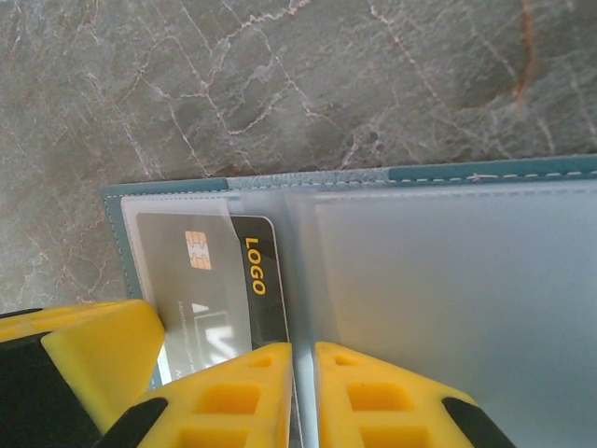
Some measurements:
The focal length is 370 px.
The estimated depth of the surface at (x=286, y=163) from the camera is 4 in.
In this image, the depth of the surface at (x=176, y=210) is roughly 4 in.
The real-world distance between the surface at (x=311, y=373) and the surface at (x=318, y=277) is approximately 1 in.
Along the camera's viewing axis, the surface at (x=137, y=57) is 4 in out.
